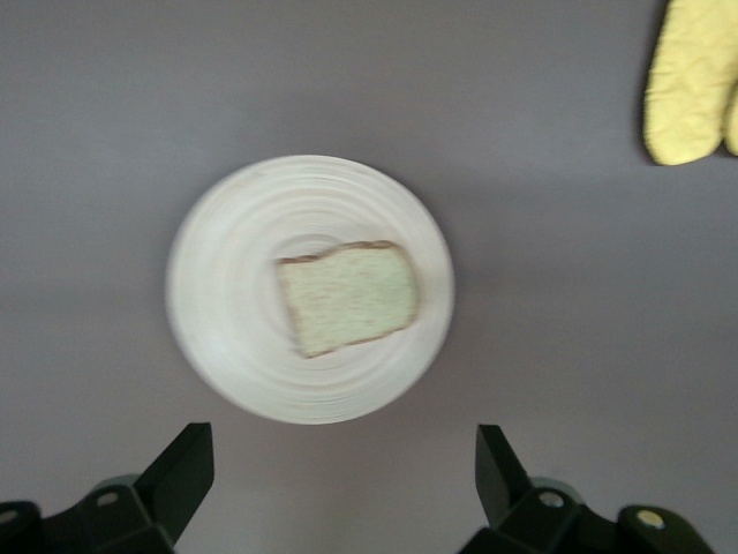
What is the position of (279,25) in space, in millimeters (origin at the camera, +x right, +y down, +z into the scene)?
(-96, -263, 456)

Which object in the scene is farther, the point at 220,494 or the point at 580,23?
the point at 220,494

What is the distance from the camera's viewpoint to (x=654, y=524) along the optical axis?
93mm

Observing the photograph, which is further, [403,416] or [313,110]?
[403,416]

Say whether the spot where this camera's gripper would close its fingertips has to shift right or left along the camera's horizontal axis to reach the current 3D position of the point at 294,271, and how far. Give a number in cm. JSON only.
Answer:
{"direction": "left", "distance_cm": 7.6}

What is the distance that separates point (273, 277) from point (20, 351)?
0.303 m

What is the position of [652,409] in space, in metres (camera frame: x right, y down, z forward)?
(0.380, 0.173, 0.603)

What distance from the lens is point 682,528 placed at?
3.73 inches

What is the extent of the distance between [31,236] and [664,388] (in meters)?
0.795

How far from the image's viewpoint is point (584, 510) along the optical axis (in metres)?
0.106

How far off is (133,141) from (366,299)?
0.300m

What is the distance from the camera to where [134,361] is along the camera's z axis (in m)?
0.526

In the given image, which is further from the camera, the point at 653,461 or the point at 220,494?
the point at 653,461

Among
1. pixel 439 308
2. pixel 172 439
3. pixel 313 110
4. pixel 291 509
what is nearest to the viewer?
pixel 313 110

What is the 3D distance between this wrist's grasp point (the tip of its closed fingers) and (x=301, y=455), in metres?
0.450

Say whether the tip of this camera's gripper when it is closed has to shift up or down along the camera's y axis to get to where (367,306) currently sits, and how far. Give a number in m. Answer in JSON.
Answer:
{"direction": "up", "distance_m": 0.035}

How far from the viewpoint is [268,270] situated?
508mm

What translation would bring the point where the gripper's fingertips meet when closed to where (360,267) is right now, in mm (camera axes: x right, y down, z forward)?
(-3, -79, 336)

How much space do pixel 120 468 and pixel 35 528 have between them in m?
0.543

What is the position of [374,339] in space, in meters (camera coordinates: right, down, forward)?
(0.002, 0.067, 0.520)

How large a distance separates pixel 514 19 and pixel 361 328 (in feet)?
1.231

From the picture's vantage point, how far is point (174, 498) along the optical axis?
12.4cm

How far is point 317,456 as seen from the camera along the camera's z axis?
1.900 feet

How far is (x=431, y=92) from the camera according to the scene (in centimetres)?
48.6

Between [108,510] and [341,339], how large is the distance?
417 mm

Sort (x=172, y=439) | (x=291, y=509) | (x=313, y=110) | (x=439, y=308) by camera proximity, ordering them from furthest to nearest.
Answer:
(x=291, y=509) > (x=172, y=439) > (x=439, y=308) > (x=313, y=110)

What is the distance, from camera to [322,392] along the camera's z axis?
54.0 cm
